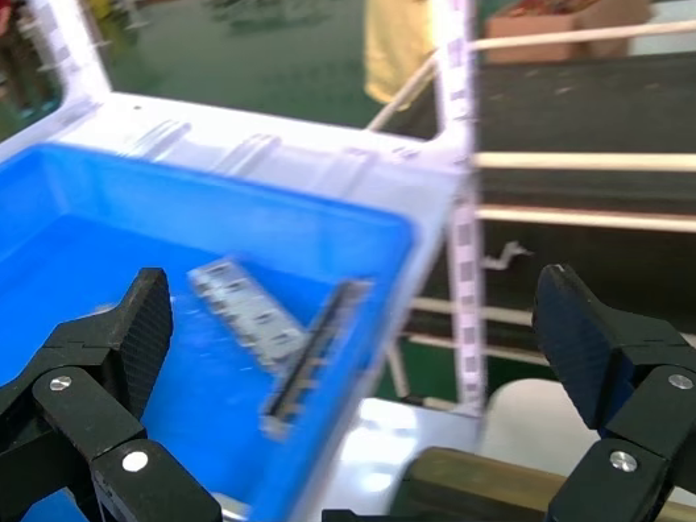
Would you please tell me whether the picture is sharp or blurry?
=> Much of the picture is blurry, although the gripper fingers look fairly sharp.
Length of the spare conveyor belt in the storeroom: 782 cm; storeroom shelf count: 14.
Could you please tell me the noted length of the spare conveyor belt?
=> It is 782 cm.
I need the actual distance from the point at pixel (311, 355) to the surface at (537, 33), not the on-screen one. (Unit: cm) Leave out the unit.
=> 143.5
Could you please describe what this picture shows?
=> Two black gripper fingers frame a blurry view of a blue plastic bin holding a couple of slotted, metallic-looking pieces, set on a pale rack with a perforated upright post.
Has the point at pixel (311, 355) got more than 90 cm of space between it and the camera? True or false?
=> False.
